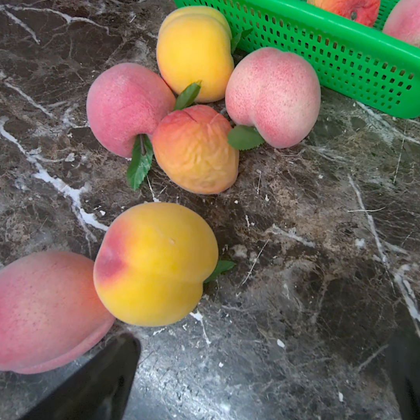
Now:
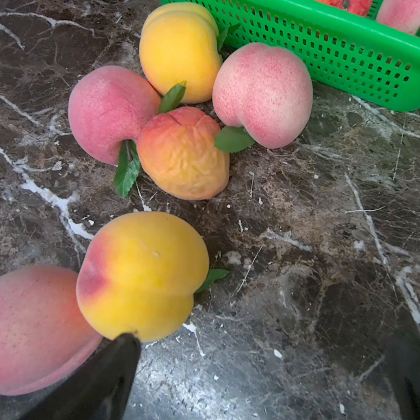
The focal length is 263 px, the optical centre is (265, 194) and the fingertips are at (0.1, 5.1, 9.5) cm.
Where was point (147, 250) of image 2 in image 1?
[164, 237]
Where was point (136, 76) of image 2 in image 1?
[152, 74]
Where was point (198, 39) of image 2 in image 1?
[214, 42]
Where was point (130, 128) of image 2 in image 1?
[146, 123]
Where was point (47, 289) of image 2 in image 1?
[65, 272]
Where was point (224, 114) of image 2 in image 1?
[237, 113]
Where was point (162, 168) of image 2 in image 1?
[177, 162]
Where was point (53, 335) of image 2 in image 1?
[70, 316]
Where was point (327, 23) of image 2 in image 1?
[337, 32]
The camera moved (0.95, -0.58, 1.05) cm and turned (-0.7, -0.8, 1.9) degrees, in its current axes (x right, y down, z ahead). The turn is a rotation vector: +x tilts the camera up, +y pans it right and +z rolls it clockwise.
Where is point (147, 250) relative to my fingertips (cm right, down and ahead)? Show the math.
Same point in image 1: (164, 237)
Lens distortion: small
With the camera's turn undone = (164, 237) rotated by (0.7, 0.8, -1.9) degrees = (170, 237)
Disparity in x = 170 - 147 = 23 px
Pixels from centre = 170 - 265 = -95 px
Depth = (focal length * move right - pixels from centre * move ahead) / disparity = (263 * 0.95 - (-95) * 1.05) / 23 = (249.85 - (-99.75)) / 23 = 349.6 / 23 = 15.2 cm
Right of the camera: about -6.8 cm
Down from the camera: about 3.0 cm
Offset = (right, down, depth) - fingertips = (-6.8, 3.0, 15.2) - (0.1, 5.1, 9.5) = (-6.9, -2.1, 5.7) cm
Between the fingers? no
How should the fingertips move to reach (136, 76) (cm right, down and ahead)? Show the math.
Same point in image 1: (152, 74)
Lens distortion: small
With the camera's turn undone = (152, 74) rotated by (0.7, 0.8, -1.9) degrees = (152, 75)
Disparity in x = 152 - 136 = 16 px
Pixels from centre = 152 - 265 = -113 px
Depth = (focal length * move right - pixels from centre * move ahead) / disparity = (263 * 0.95 - (-113) * 1.05) / 16 = (249.85 - (-118.65)) / 16 = 368.5 / 16 = 23.0 cm
Right of the camera: about -11.3 cm
Down from the camera: about -9.7 cm
Offset = (right, down, depth) - fingertips = (-11.3, -9.7, 23.0) - (0.1, 5.1, 9.5) = (-11.4, -14.8, 13.5) cm
Between the fingers? no
